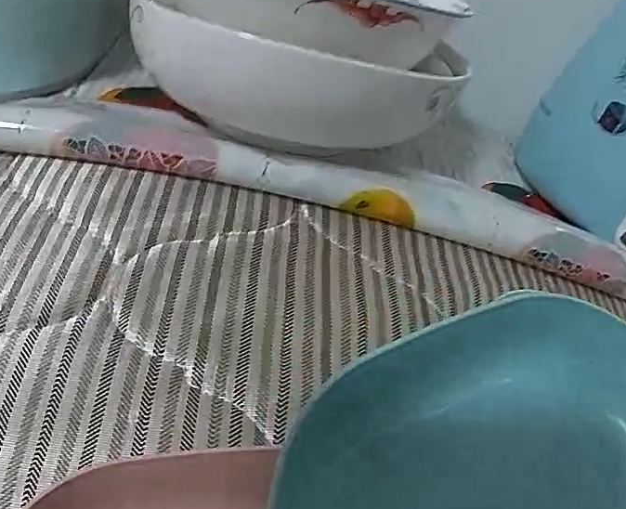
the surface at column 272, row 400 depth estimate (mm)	199
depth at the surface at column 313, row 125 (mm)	272
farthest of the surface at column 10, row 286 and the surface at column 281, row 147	surface at column 281, row 147
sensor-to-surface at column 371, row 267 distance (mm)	272
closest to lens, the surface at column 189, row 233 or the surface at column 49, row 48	surface at column 189, row 233
